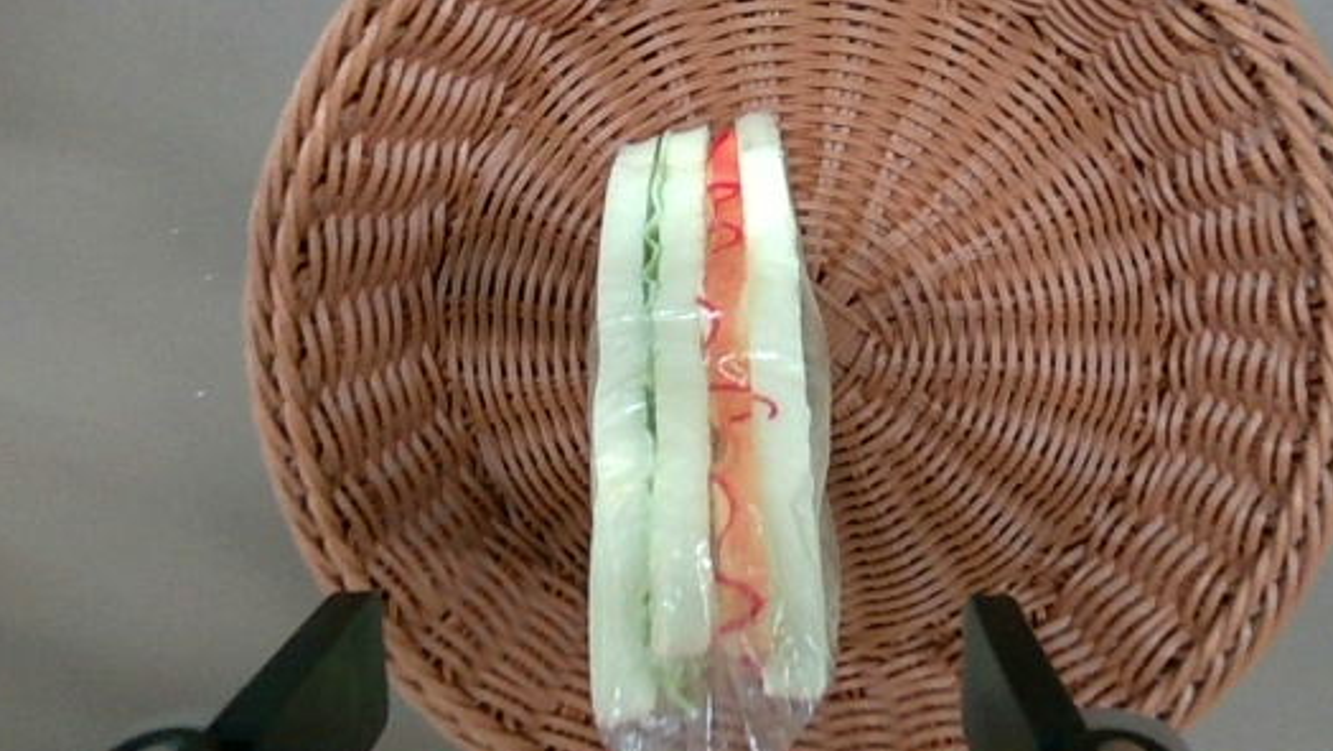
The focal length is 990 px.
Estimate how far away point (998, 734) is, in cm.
12.4
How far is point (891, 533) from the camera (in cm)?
30.7
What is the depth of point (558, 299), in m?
0.296
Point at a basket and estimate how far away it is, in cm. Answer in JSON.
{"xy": [1079, 179], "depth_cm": 28.1}
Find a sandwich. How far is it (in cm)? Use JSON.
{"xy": [711, 434], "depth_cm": 21.4}
